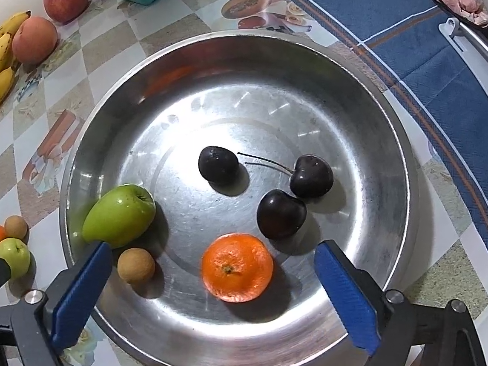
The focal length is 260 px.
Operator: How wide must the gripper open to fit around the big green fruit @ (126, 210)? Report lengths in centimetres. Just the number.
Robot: 3.5
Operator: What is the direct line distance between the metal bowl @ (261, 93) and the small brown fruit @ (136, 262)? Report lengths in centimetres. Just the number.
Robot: 15.0
